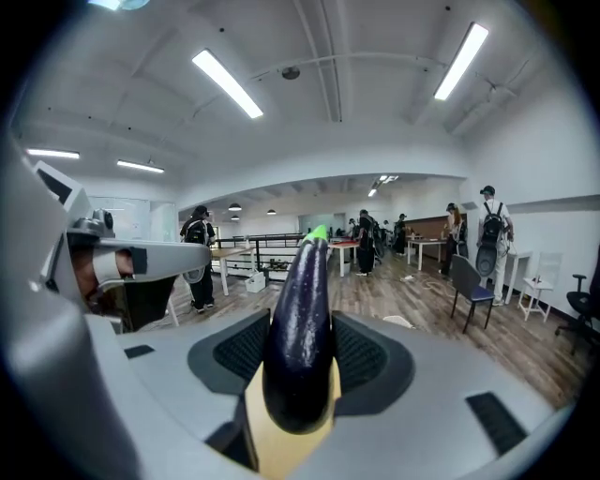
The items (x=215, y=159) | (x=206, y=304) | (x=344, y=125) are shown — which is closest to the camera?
(x=206, y=304)

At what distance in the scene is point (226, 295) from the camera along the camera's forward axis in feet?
8.234

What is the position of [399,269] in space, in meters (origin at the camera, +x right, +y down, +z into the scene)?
(2.770, 0.815, 3.511)

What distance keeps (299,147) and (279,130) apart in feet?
2.527

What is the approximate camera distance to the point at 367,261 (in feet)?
10.561

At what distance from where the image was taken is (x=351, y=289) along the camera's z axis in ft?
8.458

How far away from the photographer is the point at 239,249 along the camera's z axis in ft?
9.775

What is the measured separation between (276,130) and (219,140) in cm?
173.7

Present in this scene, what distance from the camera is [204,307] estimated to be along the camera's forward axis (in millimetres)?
2004

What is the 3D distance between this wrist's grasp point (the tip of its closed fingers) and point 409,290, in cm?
308.1

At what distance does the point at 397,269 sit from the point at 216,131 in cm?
623.6

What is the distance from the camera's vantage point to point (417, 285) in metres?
2.359

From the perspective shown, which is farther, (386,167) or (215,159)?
(215,159)

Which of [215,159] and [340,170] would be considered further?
[215,159]

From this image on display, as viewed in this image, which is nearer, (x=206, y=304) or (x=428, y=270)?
(x=206, y=304)

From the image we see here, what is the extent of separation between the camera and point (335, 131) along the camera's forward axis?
2657mm

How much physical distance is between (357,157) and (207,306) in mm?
4039

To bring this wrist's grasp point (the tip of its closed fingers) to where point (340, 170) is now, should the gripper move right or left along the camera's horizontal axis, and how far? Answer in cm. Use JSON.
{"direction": "right", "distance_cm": 81.2}

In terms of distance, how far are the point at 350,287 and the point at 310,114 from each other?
152.52 inches

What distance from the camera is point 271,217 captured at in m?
6.380

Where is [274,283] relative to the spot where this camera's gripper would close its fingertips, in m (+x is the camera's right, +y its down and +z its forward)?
(-0.630, 0.926, 3.018)

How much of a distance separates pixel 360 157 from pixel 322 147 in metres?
0.843

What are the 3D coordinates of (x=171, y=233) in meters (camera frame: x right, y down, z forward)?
(-4.668, -0.247, 3.979)

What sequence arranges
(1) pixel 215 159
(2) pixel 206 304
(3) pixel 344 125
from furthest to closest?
(1) pixel 215 159 → (3) pixel 344 125 → (2) pixel 206 304

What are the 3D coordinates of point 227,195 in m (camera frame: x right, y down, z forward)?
(-2.056, -1.249, 3.531)

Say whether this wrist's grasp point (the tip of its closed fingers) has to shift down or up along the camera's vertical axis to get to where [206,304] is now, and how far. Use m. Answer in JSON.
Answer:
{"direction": "down", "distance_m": 1.053}

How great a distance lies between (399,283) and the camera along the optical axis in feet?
8.481
